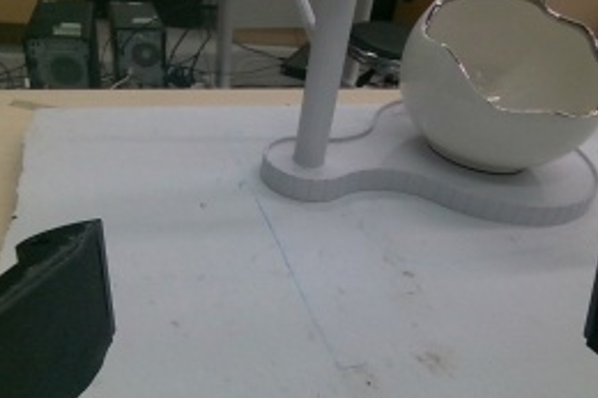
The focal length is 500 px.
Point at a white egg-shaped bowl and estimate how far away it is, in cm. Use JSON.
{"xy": [507, 70], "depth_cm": 36.9}
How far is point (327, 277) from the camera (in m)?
0.255
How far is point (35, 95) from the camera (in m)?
0.420
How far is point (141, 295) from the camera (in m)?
0.227
